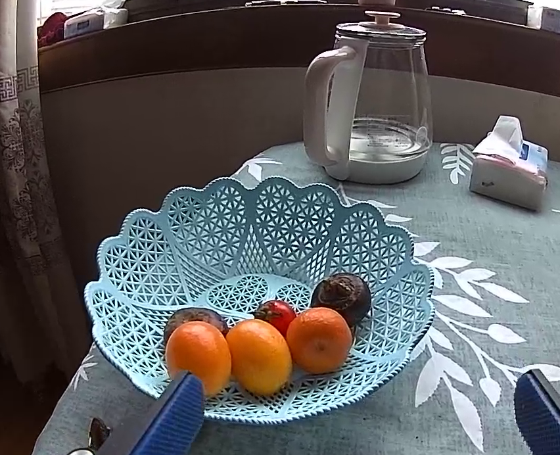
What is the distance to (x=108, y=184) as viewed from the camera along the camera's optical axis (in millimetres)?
887

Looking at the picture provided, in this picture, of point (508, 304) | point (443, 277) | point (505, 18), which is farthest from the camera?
point (505, 18)

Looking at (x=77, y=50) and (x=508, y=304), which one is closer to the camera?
(x=508, y=304)

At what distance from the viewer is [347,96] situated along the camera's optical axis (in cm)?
43.5

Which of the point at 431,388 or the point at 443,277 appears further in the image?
the point at 443,277

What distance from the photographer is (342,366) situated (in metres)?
0.238

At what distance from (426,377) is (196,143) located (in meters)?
0.669

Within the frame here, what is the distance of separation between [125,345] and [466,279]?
0.265 m

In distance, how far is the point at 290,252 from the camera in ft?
1.074

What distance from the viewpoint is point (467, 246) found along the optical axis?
1.139 feet

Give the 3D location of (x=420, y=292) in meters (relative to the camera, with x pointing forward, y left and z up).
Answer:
(0.240, -0.087, -0.040)

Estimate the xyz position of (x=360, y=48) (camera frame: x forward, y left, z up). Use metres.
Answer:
(0.414, -0.082, 0.201)

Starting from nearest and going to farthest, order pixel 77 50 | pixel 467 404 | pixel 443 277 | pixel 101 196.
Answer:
pixel 467 404
pixel 443 277
pixel 77 50
pixel 101 196

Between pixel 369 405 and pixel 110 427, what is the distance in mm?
154

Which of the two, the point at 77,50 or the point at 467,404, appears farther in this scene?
the point at 77,50

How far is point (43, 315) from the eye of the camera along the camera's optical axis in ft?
2.975

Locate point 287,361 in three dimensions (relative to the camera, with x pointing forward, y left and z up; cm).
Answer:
(21.8, -0.3, -7.4)

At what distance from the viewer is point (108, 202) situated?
0.910 m

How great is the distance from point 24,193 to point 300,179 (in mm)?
677

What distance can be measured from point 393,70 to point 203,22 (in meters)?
0.418

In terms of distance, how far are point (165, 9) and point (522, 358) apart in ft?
2.995

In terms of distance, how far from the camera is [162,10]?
2.593 feet

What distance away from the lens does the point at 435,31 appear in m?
0.590
